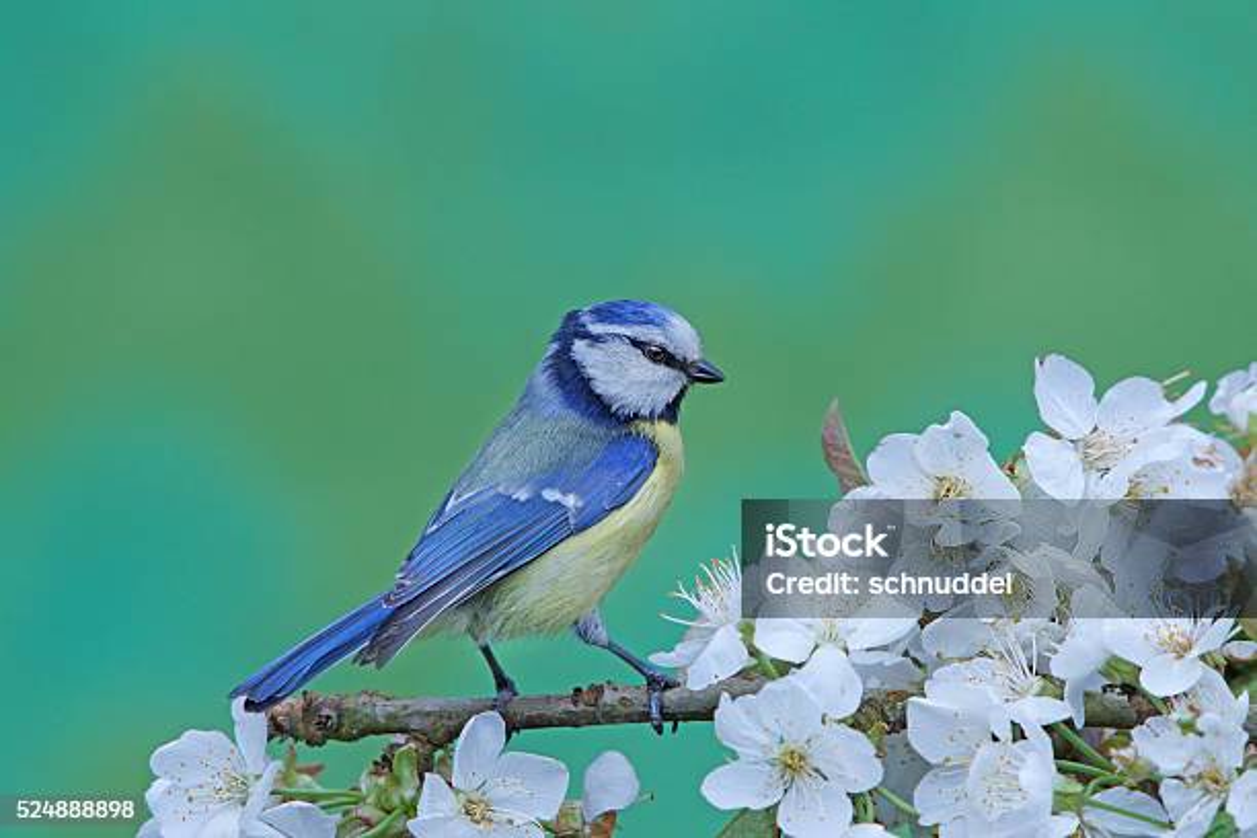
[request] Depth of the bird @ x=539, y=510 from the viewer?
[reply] About 0.487 m.
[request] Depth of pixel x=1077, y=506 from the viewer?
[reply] About 0.368 m.
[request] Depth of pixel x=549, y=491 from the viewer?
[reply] About 0.491 m.
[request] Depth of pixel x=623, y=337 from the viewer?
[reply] About 0.499 m.
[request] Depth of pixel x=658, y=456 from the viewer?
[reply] About 0.513 m.
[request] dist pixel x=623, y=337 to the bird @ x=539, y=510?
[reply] Looks like 0.037 m.
